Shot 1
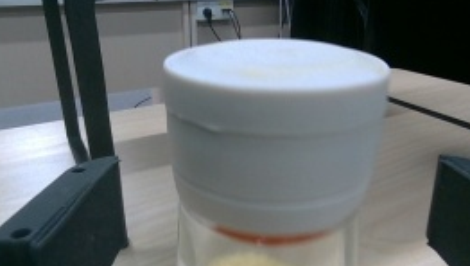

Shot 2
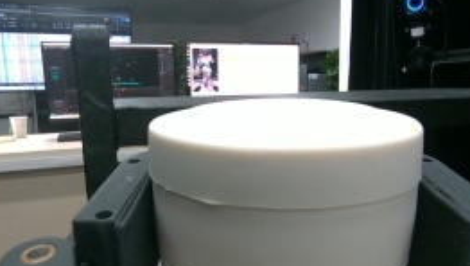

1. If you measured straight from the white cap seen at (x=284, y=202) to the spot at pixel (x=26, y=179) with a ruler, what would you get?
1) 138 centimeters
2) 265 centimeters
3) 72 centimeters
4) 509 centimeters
1)
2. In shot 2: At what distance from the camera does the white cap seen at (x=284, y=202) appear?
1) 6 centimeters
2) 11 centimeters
1)
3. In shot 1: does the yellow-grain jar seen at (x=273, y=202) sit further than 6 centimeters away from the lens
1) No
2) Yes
2)
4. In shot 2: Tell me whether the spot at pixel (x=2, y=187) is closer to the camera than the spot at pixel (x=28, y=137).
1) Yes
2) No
1)
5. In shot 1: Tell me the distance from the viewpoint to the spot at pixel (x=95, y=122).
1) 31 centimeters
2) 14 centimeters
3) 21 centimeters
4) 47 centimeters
3)
